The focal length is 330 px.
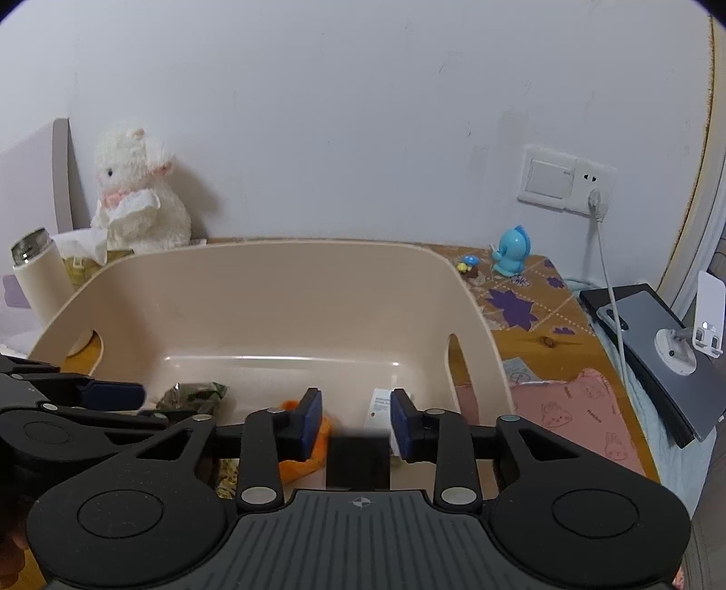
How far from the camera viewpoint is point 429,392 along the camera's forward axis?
26.1cm

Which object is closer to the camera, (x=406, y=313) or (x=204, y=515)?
(x=204, y=515)

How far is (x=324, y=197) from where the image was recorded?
1.562 feet

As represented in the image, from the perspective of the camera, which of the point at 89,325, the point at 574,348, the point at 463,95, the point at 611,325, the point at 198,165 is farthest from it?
the point at 198,165

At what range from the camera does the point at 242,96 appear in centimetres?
37.7

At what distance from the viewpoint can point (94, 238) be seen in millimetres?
320

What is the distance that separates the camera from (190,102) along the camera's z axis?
376mm

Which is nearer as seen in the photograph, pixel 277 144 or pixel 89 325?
pixel 89 325

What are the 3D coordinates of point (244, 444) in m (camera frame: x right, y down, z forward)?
(-0.029, 0.031, 0.076)

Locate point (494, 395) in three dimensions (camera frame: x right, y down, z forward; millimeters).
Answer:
(65, 37, 154)

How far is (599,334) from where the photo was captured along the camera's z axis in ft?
1.41

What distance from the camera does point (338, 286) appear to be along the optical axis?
26.5 centimetres

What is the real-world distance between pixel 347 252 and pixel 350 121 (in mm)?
264

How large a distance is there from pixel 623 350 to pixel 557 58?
1.406ft

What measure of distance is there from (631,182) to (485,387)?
51.8 cm

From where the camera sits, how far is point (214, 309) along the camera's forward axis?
10.85 inches

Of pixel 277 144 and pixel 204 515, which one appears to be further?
pixel 277 144

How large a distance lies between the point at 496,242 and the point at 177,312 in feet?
1.50

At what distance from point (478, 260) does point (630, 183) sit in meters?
0.32

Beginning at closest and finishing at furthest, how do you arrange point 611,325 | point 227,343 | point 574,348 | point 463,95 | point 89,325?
point 89,325, point 227,343, point 574,348, point 463,95, point 611,325

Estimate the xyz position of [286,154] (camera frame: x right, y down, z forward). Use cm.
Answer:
(-10.7, -23.5, 43.4)

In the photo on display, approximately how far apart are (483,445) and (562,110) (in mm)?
494

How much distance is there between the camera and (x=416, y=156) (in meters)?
0.43
